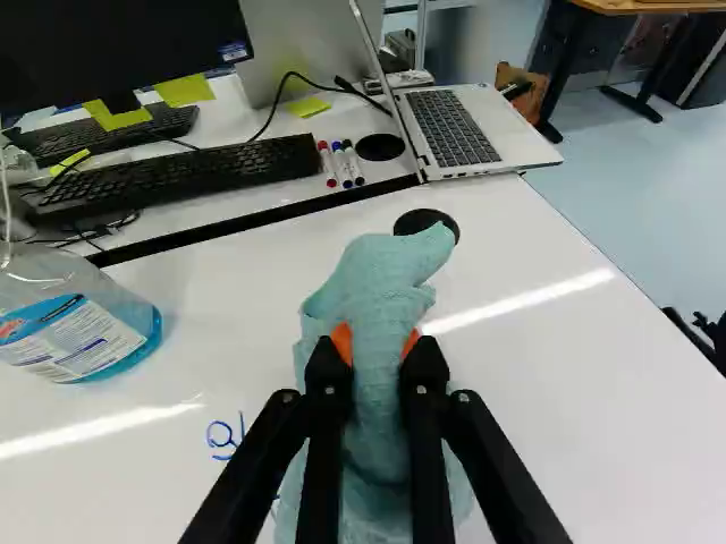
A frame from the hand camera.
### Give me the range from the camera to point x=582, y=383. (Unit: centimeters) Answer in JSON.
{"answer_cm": 25.2}

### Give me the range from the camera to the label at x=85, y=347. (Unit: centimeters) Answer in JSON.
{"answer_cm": 23.5}

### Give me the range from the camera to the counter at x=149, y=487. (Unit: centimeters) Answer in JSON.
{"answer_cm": 22.0}

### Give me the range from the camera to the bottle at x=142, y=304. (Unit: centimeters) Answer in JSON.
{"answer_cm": 28.1}

